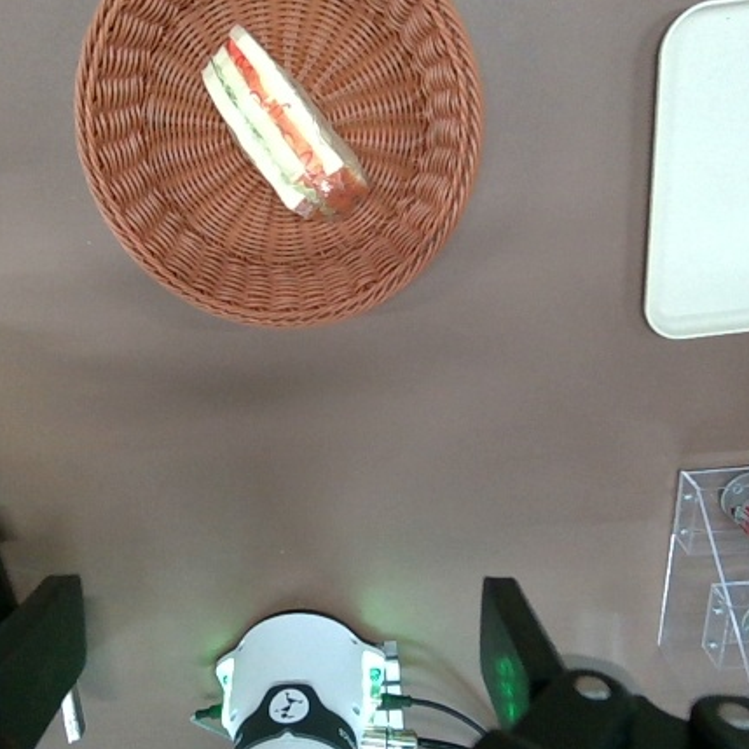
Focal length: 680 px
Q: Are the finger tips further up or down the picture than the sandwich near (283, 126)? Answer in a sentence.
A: The finger tips are further down in the picture.
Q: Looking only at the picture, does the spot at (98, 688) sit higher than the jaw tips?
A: No.
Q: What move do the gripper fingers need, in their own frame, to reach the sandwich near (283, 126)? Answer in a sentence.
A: Getting the fingertips onto the sandwich near (283, 126) requires moving 2.1 centimeters to the left, 16.2 centimeters up and 30.7 centimeters forward.
